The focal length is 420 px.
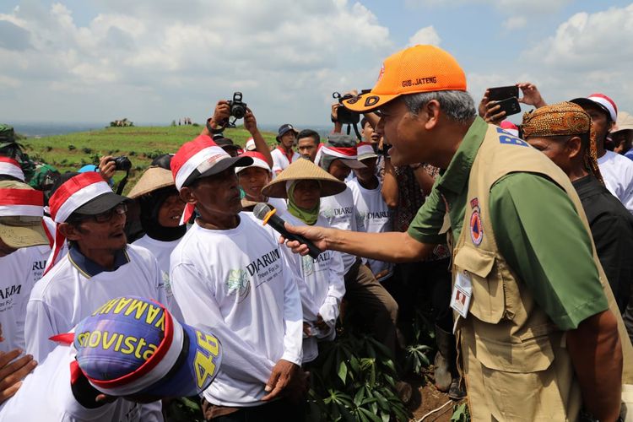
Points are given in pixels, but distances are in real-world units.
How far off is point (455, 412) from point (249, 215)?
2.56m

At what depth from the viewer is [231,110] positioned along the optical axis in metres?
4.73

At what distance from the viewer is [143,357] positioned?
1263 mm

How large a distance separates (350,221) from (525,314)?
2945 mm

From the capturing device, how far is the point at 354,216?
4645 millimetres

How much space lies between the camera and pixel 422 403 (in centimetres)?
429

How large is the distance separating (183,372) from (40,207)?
2191mm

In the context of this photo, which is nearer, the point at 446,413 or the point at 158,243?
the point at 158,243

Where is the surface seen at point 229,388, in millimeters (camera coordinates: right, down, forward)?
(-511, 1050, 2482)

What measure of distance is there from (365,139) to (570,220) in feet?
14.7

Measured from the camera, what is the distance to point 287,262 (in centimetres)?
318

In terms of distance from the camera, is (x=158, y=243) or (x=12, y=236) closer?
(x=12, y=236)

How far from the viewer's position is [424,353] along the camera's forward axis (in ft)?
15.7

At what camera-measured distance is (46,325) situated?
217 cm

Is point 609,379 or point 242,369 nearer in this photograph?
point 609,379

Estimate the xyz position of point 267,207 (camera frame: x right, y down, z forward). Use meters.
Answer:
(-0.30, -0.02, 2.58)

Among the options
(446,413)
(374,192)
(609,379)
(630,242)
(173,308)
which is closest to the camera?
(609,379)

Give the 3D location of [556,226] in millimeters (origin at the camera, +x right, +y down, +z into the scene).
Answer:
(838, 54, 1466)

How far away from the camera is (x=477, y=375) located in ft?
6.34

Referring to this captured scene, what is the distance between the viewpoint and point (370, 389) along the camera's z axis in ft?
12.5

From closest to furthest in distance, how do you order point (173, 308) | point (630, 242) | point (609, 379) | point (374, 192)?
point (609, 379), point (630, 242), point (173, 308), point (374, 192)

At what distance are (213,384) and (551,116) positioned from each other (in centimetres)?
267

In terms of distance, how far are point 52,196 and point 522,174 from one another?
2.57 meters
